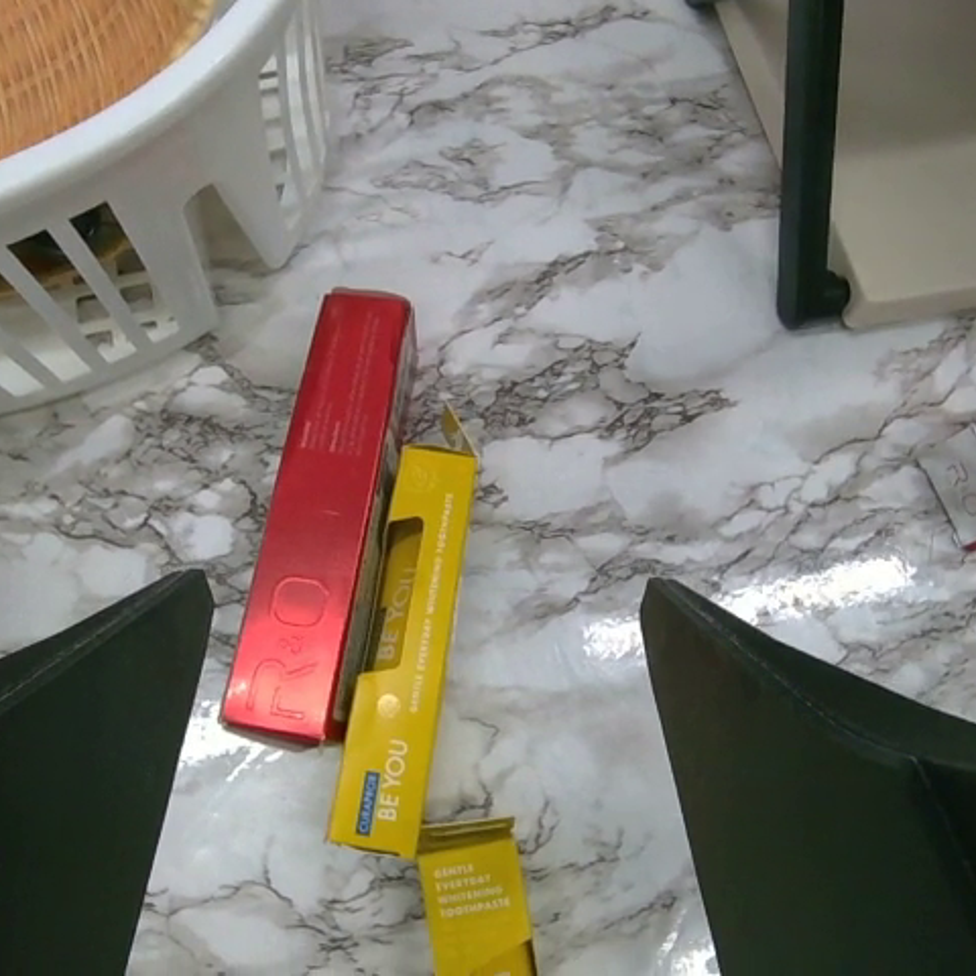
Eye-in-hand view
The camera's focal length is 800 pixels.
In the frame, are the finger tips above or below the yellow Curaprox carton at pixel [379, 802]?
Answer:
Above.
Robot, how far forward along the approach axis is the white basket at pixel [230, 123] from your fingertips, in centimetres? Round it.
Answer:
Roughly 20cm.
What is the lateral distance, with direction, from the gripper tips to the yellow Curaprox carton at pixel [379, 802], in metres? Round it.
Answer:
Left: 0.02m.
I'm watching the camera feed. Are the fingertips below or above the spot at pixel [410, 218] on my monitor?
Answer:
Below.
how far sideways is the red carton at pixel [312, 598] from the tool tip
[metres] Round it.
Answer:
Left: 0.05m.
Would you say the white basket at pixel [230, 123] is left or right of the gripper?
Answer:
Left.
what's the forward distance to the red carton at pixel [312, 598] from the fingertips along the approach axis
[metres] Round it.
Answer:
Roughly 0.09m.
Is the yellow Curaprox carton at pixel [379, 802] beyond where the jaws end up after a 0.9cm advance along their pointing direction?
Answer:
Yes.
